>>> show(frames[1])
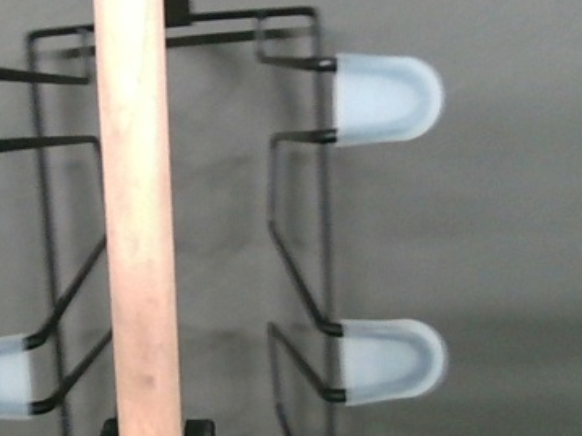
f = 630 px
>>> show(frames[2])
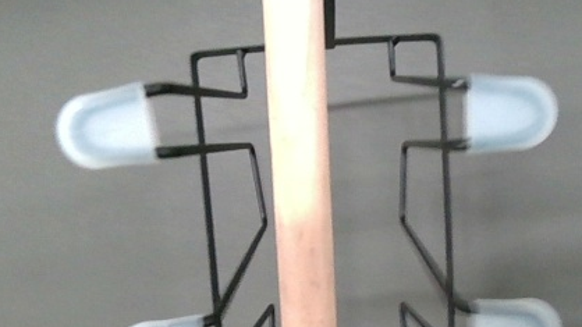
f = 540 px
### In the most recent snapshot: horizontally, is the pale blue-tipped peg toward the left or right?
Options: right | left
left

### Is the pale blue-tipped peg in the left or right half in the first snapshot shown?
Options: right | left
right

